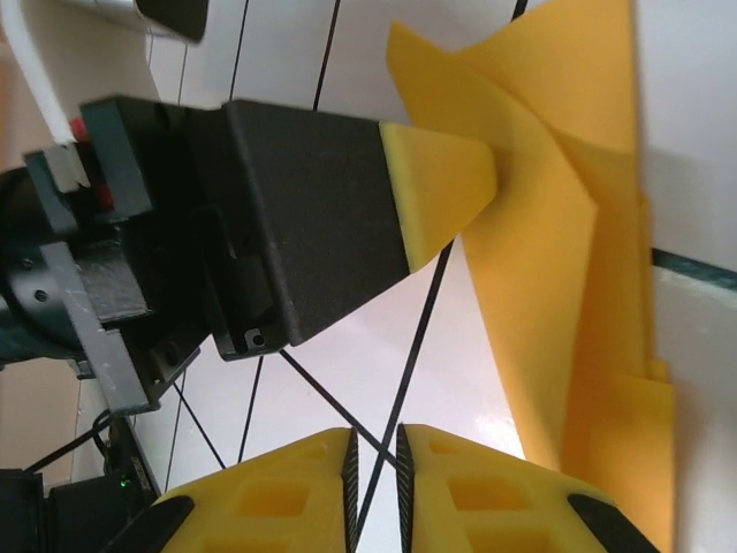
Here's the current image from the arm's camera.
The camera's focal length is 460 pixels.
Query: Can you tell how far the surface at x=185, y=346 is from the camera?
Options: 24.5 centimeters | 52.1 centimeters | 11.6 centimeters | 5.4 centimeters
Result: 11.6 centimeters
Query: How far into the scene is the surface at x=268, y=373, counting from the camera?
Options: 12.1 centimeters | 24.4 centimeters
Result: 24.4 centimeters
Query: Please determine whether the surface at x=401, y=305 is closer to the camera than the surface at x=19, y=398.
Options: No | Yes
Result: Yes
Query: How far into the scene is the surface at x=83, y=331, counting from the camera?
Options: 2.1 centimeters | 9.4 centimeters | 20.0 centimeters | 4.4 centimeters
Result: 9.4 centimeters
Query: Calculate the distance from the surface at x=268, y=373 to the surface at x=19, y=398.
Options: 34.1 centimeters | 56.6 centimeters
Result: 56.6 centimeters
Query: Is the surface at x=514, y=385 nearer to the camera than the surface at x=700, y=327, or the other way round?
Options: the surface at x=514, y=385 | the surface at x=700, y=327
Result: the surface at x=700, y=327
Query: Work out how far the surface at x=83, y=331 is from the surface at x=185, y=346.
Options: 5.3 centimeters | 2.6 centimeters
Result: 2.6 centimeters
